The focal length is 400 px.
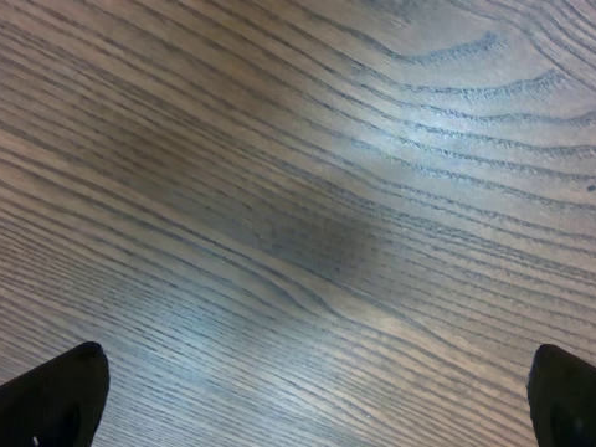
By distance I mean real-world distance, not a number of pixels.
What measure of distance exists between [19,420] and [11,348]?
158 millimetres

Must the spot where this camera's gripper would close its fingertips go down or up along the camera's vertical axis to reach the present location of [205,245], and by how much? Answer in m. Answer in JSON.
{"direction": "up", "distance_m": 0.024}

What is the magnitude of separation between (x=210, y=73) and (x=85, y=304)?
11.8 cm

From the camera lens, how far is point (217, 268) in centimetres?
18.1

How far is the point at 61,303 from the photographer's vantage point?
18.8cm

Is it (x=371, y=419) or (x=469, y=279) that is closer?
(x=469, y=279)

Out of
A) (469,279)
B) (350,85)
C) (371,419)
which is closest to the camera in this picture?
(350,85)

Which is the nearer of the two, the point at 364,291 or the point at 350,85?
the point at 350,85

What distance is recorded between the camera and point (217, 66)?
0.522 feet

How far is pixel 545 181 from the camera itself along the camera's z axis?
0.168 meters

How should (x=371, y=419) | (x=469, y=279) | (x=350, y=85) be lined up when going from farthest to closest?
(x=371, y=419) → (x=469, y=279) → (x=350, y=85)

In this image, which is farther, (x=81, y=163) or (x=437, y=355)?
(x=437, y=355)

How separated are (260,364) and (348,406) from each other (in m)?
0.050

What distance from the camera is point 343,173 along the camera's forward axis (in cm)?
16.9

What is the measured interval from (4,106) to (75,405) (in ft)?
0.456

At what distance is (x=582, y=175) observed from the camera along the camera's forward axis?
167 mm

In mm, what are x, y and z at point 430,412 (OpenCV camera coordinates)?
(67, 96, 200)

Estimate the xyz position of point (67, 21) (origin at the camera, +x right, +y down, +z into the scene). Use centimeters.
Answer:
(-8.8, -7.7, 15.6)

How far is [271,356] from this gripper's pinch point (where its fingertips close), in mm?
103

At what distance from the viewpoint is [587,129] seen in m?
0.162

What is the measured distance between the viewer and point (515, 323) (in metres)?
0.186

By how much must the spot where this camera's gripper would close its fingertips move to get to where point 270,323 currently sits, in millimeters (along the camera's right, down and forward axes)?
(-16, 12, 93)

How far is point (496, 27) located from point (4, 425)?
186 mm

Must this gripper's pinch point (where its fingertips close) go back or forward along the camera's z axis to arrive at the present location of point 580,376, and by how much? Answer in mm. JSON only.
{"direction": "back", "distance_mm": 20}

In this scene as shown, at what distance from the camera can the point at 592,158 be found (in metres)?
0.165

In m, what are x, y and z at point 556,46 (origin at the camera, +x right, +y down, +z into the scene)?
(0.102, -0.070, 0.154)

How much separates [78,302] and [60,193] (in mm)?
51
